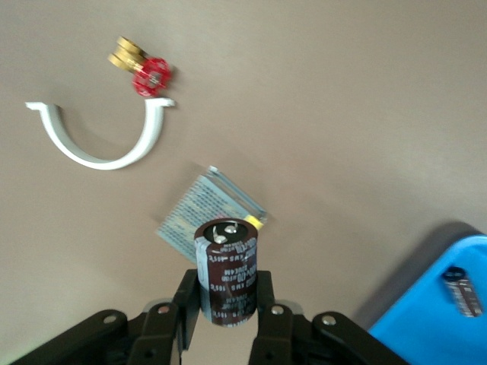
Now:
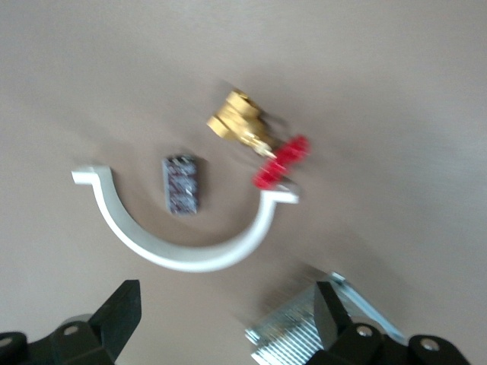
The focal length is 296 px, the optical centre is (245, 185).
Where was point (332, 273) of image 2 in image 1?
[210, 166]
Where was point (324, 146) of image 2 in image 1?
[185, 71]
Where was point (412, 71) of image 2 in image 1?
[225, 16]
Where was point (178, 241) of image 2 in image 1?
[103, 155]
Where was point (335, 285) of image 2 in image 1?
[213, 175]
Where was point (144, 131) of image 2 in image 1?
[74, 75]
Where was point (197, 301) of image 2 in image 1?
[122, 205]
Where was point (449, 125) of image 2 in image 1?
[254, 48]
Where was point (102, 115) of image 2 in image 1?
[47, 66]
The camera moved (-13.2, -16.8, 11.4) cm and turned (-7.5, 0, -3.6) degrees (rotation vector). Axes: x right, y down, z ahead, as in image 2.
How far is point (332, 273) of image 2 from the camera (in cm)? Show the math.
Match in image 1: (210, 166)
Lens distortion: small
Corrected for the turn = (210, 166) rotated by (7.5, 0, 3.6) degrees = (212, 124)
Parallax in y = 124 - 273 = -149 px
Pixels from centre = 124 - 185 = -61 px
Depth = (focal length * move down - pixels from centre * move ahead) / parallax = (296 * (-16.8) - (-61) * 11.4) / (-149) = (-4972.8 - (-695.4)) / (-149) = -4277.4 / (-149) = 28.7 cm
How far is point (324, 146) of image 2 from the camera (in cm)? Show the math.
Match in image 1: (185, 71)
Lens distortion: small
Corrected for the turn = (185, 71) rotated by (7.5, 0, 3.6) degrees = (190, 20)
Parallax in x = 190 - 324 = -134 px
Pixels from centre = 190 - 245 = -55 px
Depth = (focal length * move right - pixels from centre * move ahead) / parallax = (296 * (-13.2) - (-55) * 11.4) / (-134) = (-3907.2 - (-627)) / (-134) = -3280.2 / (-134) = 24.5 cm
